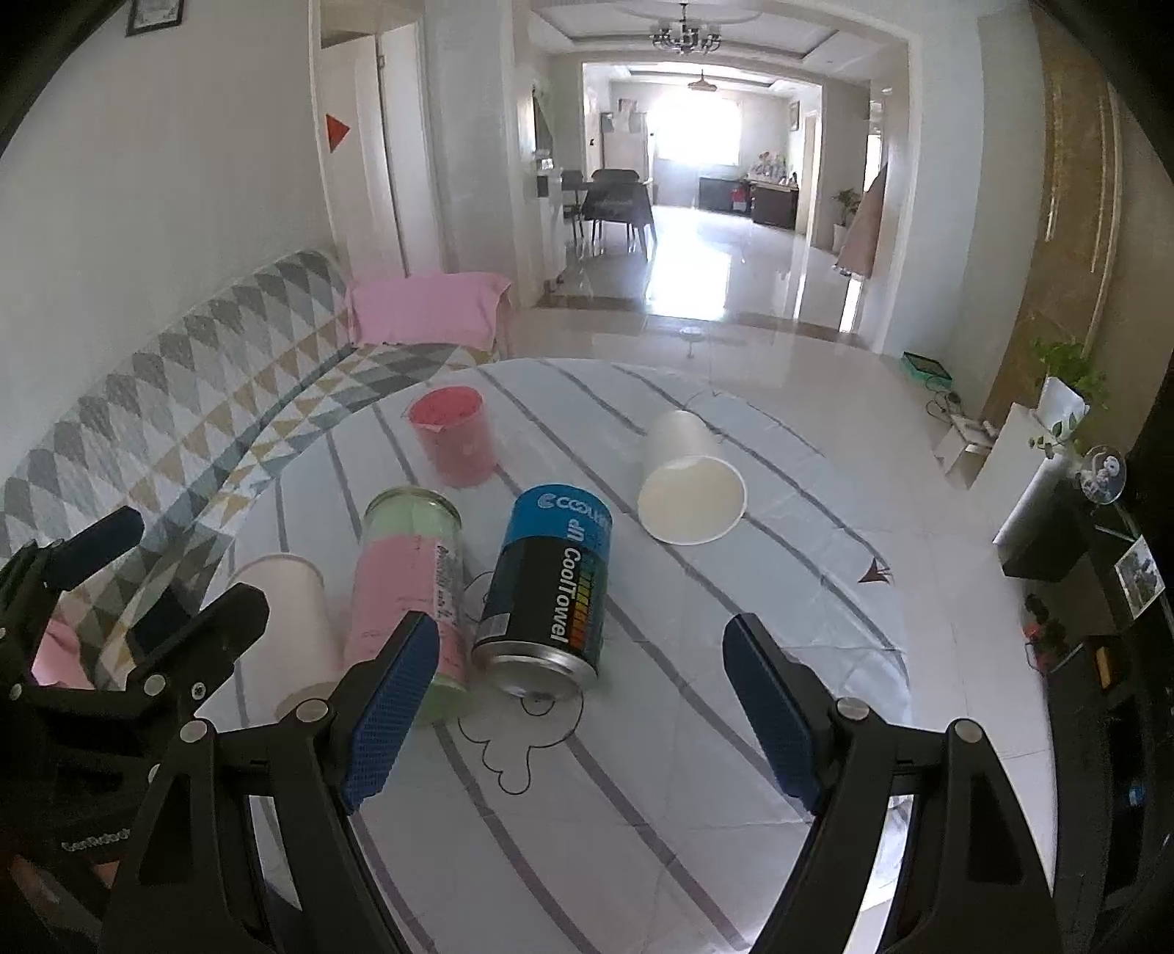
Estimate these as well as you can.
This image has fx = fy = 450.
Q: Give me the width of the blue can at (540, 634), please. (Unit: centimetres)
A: approx. 5.8 cm
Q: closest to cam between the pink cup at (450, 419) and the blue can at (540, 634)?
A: the blue can
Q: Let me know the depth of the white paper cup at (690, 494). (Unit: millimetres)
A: approx. 284 mm
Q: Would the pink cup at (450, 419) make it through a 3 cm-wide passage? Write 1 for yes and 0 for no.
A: 0
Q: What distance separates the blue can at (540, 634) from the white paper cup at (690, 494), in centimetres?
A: approx. 14.0 cm
